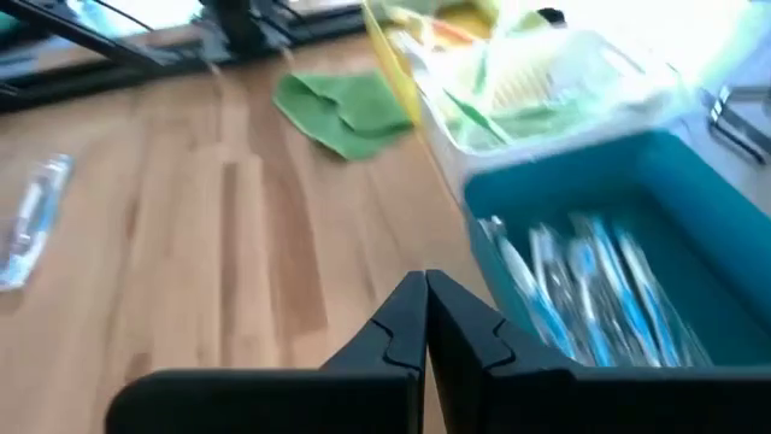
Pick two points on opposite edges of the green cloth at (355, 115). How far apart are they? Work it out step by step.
Physical size ~ 14.6 cm
Endpoints: (289, 117), (405, 114)
Apparent size = sqrt((405 - 289)**2 + (117 - 114)**2) = 116 px
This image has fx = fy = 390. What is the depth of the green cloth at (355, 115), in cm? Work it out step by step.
Distance from the camera = focal length * physical size / apparent size = 390 * 14.6 / 116 = 49.1 cm
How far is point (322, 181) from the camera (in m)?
0.413
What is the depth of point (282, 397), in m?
0.035
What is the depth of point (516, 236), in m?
0.345
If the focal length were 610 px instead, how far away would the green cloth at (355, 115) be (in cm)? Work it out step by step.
Distance from the camera = focal length * physical size / apparent size = 610 * 14.6 / 116 = 76.8 cm
